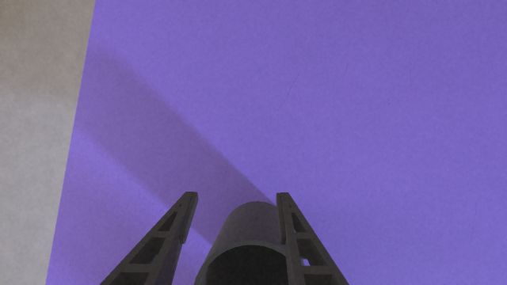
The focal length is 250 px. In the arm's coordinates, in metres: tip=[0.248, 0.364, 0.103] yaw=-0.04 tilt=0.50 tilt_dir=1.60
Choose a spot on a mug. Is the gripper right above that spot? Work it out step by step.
Mug: pixel (250, 258)
Spot straight below the gripper: (249, 172)
Gap right in the picture ~ 0.001 m
Gap up in the picture ~ -0.086 m
Picture right, in the arm's axes = (cos(yaw), sin(yaw)) = (cos(-0.04), sin(-0.04)) = (0.999, -0.040)
Picture up, in the arm's axes = (-sin(yaw), cos(yaw)) = (0.040, 0.999)
Move = gap right * picture right + gap up * picture up = 0.001 * (0.999, -0.040) + (-0.086) * (0.040, 0.999) = (-0.002, -0.086) m
Target = tip + move = (0.248, 0.364) + (-0.002, -0.086) = (0.246, 0.278) m
Distance to move = sqrt((-0.002)**2 + (-0.086)**2) = 0.086 m
Lined up (within 0.02 m)? 0.086 >= 0.02, so no
